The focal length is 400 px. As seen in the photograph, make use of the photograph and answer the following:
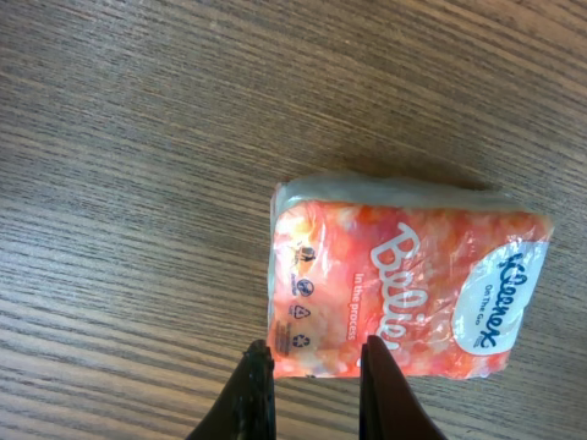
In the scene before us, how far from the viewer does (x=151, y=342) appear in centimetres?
13.9

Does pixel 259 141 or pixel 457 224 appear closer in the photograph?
pixel 457 224

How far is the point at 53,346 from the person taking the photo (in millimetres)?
139

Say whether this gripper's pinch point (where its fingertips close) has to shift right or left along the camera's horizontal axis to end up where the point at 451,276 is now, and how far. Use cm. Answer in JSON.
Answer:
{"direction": "right", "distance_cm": 3.3}

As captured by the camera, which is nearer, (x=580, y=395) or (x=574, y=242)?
(x=574, y=242)

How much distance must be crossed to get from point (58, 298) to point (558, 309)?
173 millimetres

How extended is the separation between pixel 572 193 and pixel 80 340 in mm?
172

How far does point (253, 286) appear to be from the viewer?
0.13 meters

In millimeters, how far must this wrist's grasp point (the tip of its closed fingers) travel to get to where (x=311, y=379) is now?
56

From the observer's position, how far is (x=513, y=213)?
97mm

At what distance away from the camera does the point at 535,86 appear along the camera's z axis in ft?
0.37

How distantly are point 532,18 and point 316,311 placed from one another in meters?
0.10

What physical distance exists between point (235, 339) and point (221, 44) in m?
0.09

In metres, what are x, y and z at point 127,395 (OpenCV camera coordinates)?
(-0.059, 0.063, 0.146)

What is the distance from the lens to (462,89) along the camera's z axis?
4.47 inches

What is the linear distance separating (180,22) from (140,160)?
40 mm

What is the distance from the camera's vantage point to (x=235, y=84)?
113mm

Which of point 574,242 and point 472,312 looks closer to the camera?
point 472,312

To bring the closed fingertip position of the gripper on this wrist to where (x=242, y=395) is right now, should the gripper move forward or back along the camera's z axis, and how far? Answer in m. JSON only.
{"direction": "back", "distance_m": 0.026}

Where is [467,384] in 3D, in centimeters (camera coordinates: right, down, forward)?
(6.7, 6.4, 14.8)

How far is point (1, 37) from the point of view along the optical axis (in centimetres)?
10.9

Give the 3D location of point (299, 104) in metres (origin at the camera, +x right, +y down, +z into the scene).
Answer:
(0.002, -0.033, 0.114)

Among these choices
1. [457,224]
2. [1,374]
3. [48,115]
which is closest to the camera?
[457,224]

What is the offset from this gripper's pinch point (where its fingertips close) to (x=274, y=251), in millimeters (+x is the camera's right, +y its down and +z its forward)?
(-12, -26, 5)

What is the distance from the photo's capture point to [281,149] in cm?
11.8

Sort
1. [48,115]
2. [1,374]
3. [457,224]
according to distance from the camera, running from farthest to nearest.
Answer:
[1,374] → [48,115] → [457,224]

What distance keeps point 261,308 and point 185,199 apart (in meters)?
0.04
